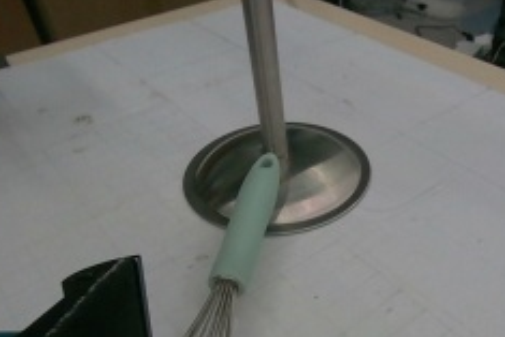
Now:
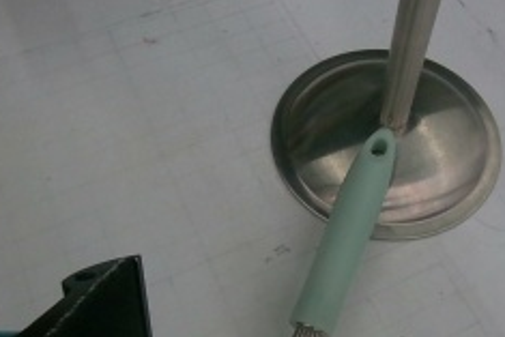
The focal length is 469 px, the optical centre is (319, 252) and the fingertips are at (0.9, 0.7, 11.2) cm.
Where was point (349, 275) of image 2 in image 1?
[254, 241]
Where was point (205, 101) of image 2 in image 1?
[127, 178]
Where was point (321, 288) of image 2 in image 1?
[233, 247]
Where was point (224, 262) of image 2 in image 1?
[151, 276]
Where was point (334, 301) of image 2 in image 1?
[243, 257]
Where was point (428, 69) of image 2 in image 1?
[301, 125]
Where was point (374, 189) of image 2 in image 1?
[266, 185]
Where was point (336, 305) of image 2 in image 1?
[248, 259]
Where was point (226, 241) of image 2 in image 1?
[153, 261]
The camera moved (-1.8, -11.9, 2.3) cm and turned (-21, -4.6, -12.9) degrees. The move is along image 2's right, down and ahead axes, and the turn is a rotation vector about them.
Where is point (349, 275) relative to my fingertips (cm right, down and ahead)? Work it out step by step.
Same point in image 1: (254, 241)
Lens distortion: small
Without the rotation = (254, 241) rotated by (21, 4.6, 12.9) degrees = (313, 50)
Parallax in y = 50 - 275 = -225 px
Pixels from centre = 50 - 252 = -202 px
Depth = (focal length × move down - pixels from centre × move ahead) / parallax = (469 × (-11.9) - (-202) × 2.3) / (-225) = (-5581.1 - (-464.6)) / (-225) = -5116.5 / (-225) = 22.7 cm
Right of the camera = (x - centre x) × depth / focal length = (349 - 319) × 22.7 / 469 = 1.5 cm
Down from the camera = (y - centre y) × depth / focal length = (275 - 252) × 22.7 / 469 = 1.1 cm
From the fingertips = (right, down, depth) - fingertips = (1.5, 1.1, 22.7) - (0.9, 0.7, 11.2) = (0.6, 0.4, 11.5) cm
Between the fingers? no
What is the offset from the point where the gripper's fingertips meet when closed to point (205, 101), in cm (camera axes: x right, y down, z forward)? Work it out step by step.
Same point in image 1: (127, 178)
Lens distortion: small
Without the rotation = (127, 178) rotated by (21, 4.6, 12.9) degrees = (188, -57)
Parallax in y = -57 - 101 = -158 px
Pixels from centre = -57 - 252 = -309 px
Depth = (focal length × move down - pixels from centre × move ahead) / parallax = (469 × (-11.9) - (-309) × 2.3) / (-158) = (-5581.1 - (-710.7)) / (-158) = -4870.4 / (-158) = 30.8 cm
Right of the camera = (x - centre x) × depth / focal length = (205 - 319) × 30.8 / 469 = -7.5 cm
Down from the camera = (y - centre y) × depth / focal length = (101 - 252) × 30.8 / 469 = -9.9 cm
From the fingertips = (right, down, depth) - fingertips = (-7.5, -9.9, 30.8) - (0.9, 0.7, 11.2) = (-8.4, -10.6, 19.6) cm
Between the fingers? no
